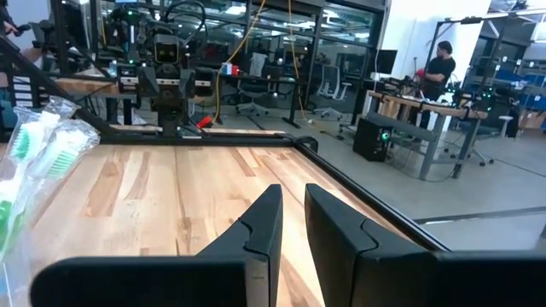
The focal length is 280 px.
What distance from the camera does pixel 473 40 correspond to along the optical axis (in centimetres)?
372.7

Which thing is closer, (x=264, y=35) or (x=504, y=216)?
(x=504, y=216)

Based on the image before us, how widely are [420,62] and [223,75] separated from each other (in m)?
2.980

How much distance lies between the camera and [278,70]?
4.712 meters

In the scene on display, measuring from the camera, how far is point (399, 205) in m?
2.466

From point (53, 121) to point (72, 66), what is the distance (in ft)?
5.849

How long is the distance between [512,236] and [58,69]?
3.401m

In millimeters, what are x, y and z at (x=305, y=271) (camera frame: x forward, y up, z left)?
(350, -151, -44)

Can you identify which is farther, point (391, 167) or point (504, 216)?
point (391, 167)

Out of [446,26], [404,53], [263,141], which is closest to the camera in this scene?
[263,141]

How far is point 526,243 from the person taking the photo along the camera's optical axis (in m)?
2.133

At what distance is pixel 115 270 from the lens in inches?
1.41

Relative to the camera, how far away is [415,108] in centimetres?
339.0

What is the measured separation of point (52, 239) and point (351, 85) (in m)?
5.549

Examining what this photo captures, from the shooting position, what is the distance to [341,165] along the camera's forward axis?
328.2cm

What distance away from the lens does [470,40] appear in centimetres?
374.1

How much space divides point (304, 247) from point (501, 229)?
8.882ft

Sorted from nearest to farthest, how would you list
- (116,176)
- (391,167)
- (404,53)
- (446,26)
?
1. (116,176)
2. (391,167)
3. (446,26)
4. (404,53)

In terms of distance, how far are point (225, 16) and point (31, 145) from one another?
187.68 inches

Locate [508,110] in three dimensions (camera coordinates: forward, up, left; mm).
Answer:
(3720, 553, -3213)

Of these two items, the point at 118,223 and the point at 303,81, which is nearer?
the point at 118,223

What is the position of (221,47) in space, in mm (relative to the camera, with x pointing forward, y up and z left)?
(4422, 1655, 784)

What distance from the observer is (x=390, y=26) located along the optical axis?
174.91 inches
